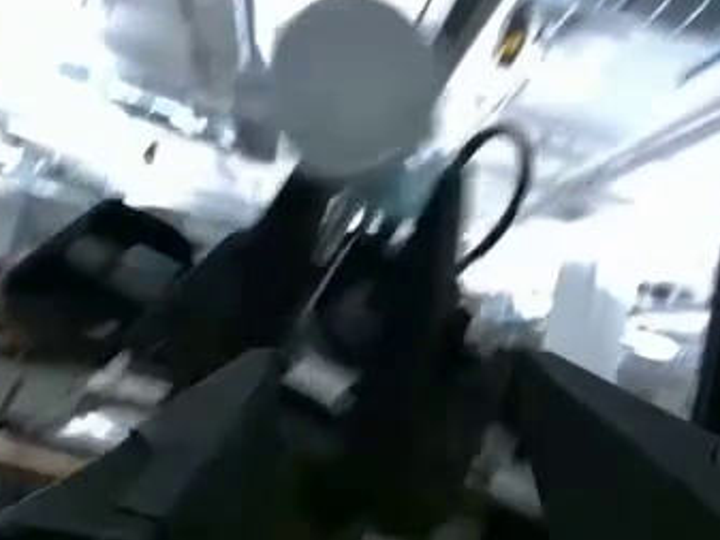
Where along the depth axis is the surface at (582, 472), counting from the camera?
Approximately 8.5 cm.

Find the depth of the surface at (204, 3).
I'd estimate 391.3 cm.

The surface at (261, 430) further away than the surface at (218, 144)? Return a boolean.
False

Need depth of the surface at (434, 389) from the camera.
It's about 18.6 cm away.

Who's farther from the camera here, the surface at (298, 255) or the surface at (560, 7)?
The surface at (560, 7) is further away.

